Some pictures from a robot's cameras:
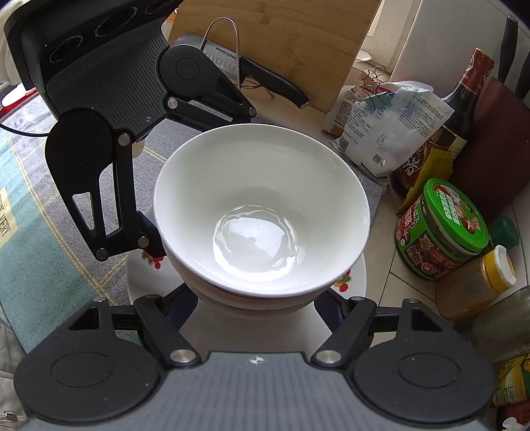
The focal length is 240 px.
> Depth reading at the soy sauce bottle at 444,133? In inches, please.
8.5 inches
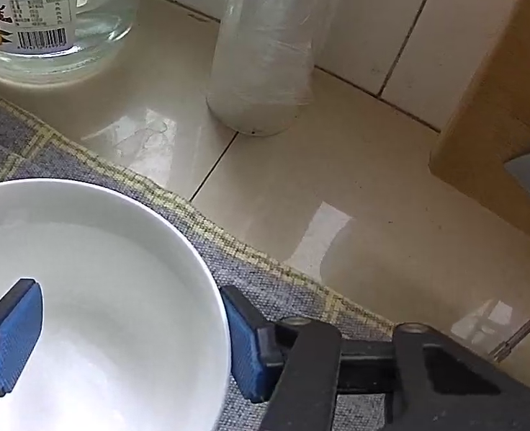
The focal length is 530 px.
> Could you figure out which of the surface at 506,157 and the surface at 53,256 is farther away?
The surface at 506,157
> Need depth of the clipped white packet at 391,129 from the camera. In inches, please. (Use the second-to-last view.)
10.4 inches
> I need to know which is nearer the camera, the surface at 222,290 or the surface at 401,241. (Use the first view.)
The surface at 222,290
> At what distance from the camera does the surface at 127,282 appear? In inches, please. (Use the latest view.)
5.7 inches
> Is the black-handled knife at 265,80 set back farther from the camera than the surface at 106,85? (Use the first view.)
Yes
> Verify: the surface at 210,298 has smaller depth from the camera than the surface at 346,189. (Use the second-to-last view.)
Yes
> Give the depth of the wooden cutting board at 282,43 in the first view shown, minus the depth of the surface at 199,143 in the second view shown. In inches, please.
1.8 inches
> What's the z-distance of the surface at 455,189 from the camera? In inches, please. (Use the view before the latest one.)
9.1 inches
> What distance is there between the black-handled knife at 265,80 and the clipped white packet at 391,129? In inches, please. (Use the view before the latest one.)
7.5 inches
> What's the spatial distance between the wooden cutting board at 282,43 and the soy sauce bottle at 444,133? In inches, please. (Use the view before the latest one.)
10.1 inches
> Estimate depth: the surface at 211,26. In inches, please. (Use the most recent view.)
11.4 inches
